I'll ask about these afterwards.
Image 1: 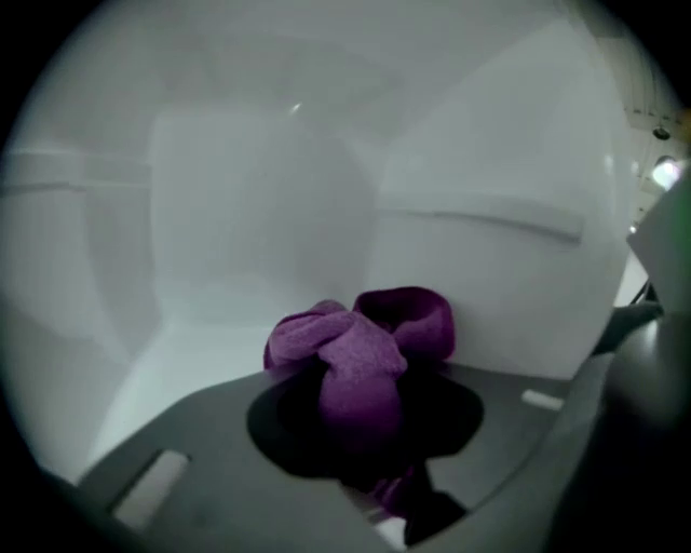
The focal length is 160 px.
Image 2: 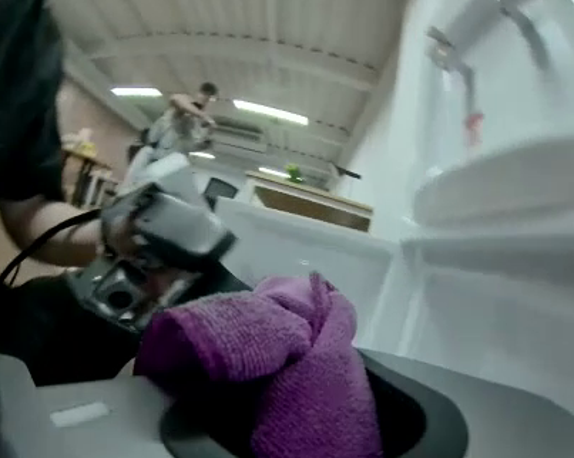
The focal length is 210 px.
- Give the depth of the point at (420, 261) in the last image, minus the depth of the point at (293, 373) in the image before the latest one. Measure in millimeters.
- 183 millimeters.
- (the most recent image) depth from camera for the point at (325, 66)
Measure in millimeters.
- 2201 millimeters.
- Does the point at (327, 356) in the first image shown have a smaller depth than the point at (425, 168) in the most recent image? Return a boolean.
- True
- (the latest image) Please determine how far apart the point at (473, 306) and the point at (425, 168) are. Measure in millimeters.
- 192 millimeters.
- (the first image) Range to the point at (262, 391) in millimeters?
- 50 millimeters.
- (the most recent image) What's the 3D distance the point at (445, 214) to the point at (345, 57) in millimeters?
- 2921 millimeters.
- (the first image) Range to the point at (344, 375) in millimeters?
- 71 millimeters.
